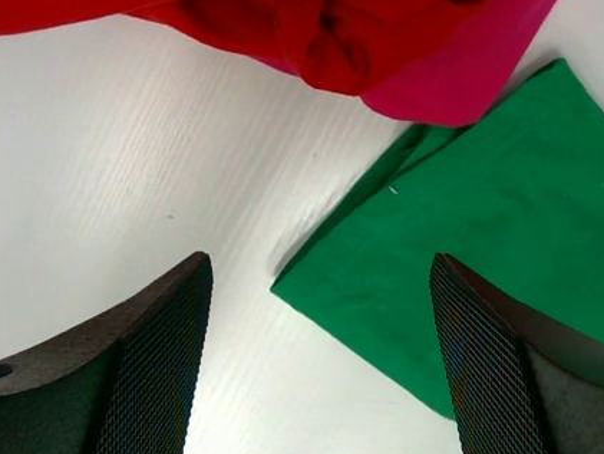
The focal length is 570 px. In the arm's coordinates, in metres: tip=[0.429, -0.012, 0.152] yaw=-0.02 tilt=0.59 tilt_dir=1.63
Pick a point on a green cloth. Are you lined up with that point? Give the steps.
Green cloth: at (537, 194)
Going straight down, the gripper lands at: (337, 155)
Offset right in the picture ≈ 0.095 m
Offset up in the picture ≈ -0.014 m
Picture right, in the arm's axes = (cos(yaw), sin(yaw)) = (cos(-0.02), sin(-0.02)) = (1.000, -0.020)
Picture up, in the arm's axes = (-sin(yaw), cos(yaw)) = (0.020, 1.000)
Move = offset right × picture right + offset up × picture up = 0.095 × (1.000, -0.020) + (-0.014) × (0.020, 1.000) = (0.095, -0.016) m
Goal = tip + move = (0.429, -0.012) + (0.095, -0.016) = (0.524, -0.028) m
Length of the move = √(0.095² + (-0.016)²) = 0.096 m
Lined up (within 0.02 m)? 0.096 ≥ 0.02, so no
